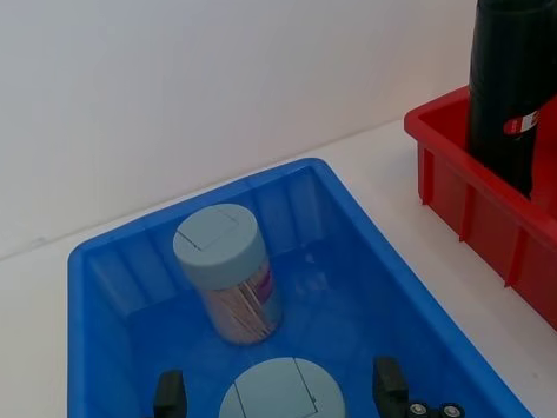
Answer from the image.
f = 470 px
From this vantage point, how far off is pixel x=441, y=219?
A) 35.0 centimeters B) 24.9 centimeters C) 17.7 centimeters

A) 35.0 centimeters

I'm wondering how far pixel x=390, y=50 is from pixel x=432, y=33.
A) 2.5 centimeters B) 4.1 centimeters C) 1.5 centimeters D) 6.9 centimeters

B) 4.1 centimeters

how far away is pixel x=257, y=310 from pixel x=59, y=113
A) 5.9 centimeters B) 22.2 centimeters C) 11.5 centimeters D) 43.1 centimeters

B) 22.2 centimeters

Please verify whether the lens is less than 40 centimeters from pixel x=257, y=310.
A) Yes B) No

A) Yes

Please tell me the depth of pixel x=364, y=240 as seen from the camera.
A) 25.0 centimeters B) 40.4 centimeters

A) 25.0 centimeters

